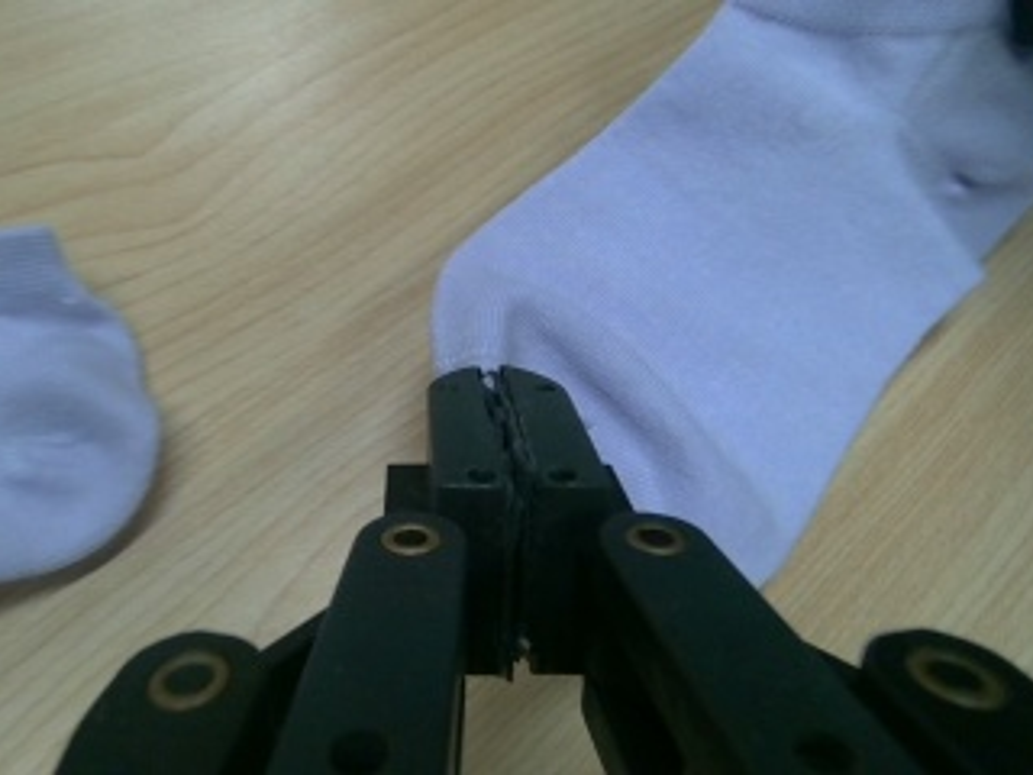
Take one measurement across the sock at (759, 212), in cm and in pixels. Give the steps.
True size ~ 8.6 cm
Endpoints: (623, 116), (924, 328)
Size in pixels = sqrt((924 - 623)**2 + (328 - 116)**2) = 368 px
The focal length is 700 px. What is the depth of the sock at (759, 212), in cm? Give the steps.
Distance from the camera = focal length * true size / size in pixels = 700 * 8.6 / 368 = 16.4 cm
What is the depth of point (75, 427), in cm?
12.9
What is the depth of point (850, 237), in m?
0.16
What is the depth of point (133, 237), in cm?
16.0
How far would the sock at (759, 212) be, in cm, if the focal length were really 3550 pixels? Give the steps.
Distance from the camera = focal length * true size / size in pixels = 3550 * 8.6 / 368 = 83.0 cm
